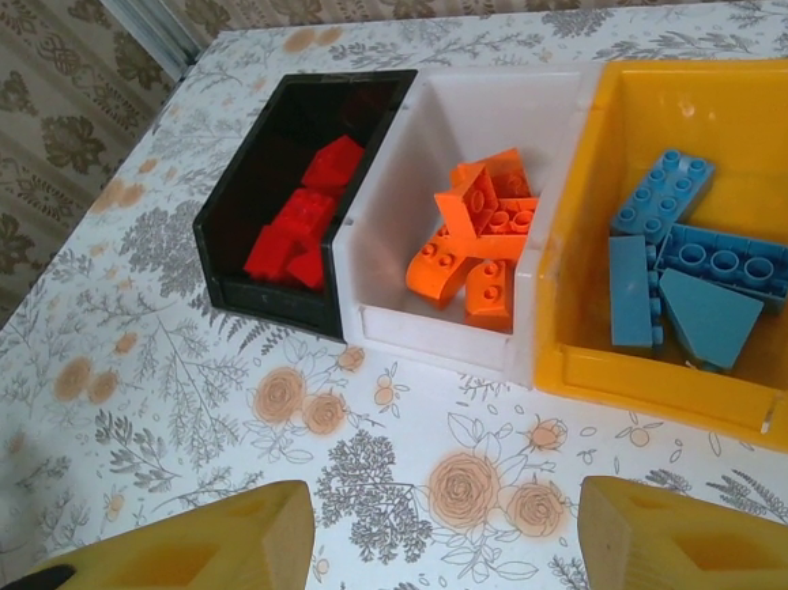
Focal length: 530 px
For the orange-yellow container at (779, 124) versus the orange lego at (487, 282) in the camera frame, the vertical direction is up.
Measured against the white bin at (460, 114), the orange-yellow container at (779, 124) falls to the right in the image.
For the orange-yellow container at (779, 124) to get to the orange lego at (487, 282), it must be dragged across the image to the left.
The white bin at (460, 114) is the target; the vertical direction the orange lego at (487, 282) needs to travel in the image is up.
